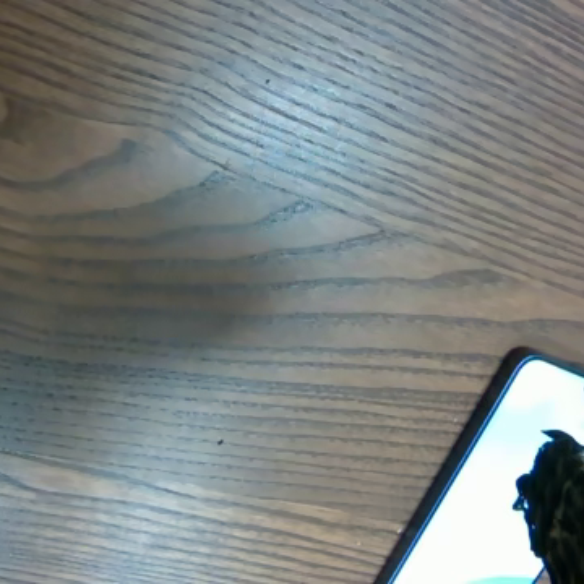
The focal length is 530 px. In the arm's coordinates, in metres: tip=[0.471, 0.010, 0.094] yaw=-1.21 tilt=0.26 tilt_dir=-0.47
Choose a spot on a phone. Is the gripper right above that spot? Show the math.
Phone: at (464, 545)
Where the gripper would land: (190, 308)
Error right in the image: about 0.123 m
Error up in the image: about -0.119 m
Image right, in the arm's axes = (cos(yaw), sin(yaw)) = (cos(-1.21), sin(-1.21)) = (0.353, -0.936)
Image up, in the arm's axes = (-sin(yaw), cos(yaw)) = (0.936, 0.353)
Move = error right * image right + error up * image up = 0.123 * (0.353, -0.936) + (-0.119) * (0.936, 0.353) = (-0.068, -0.157) m
New position = tip + move = (0.471, 0.010) + (-0.068, -0.157) = (0.403, -0.147) m
Distance to move = sqrt((-0.068)^2 + (-0.157)^2) = 0.171 m
Lined up (within 0.02 m)? 0.171 >= 0.02, so no
